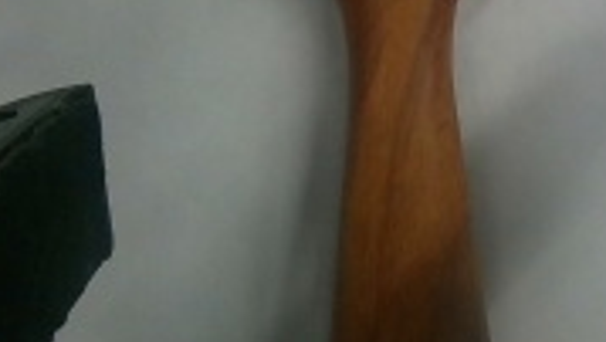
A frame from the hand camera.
<question>Looking at this photo, what's the depth of the surface at 231,72?
[A] 5.3 inches [B] 10.9 inches [C] 22.3 inches [D] 2.6 inches</question>
<answer>[A]</answer>
<question>In three-dimensional space, how far apart are the surface at 319,120 and the handle @ 407,242?
[A] 1.2 inches [B] 0.6 inches</question>
<answer>[A]</answer>
<question>How far away from the viewer does the handle @ 407,242 sit?
[A] 22.9 inches [B] 8.0 inches [C] 13.5 inches [D] 4.7 inches</question>
<answer>[D]</answer>
<question>How far is the surface at 414,99 from where the picture was taken?
[A] 4.6 inches [B] 2.5 inches</question>
<answer>[A]</answer>
<question>What distance separates the surface at 492,160 from the camera?
[A] 2.8 inches [B] 5.3 inches [C] 19.0 inches [D] 10.1 inches</question>
<answer>[B]</answer>
<question>I need the actual distance from the surface at 231,72 to the surface at 414,99, not the on-screen one.
[A] 0.9 inches [B] 1.4 inches</question>
<answer>[B]</answer>
<question>The surface at 499,319 from the surface at 590,296, distance?</question>
<answer>0.7 inches</answer>
<question>Give me the range from the camera to the surface at 319,120.
[A] 9.5 inches [B] 5.3 inches [C] 3.0 inches [D] 1.7 inches</question>
<answer>[B]</answer>
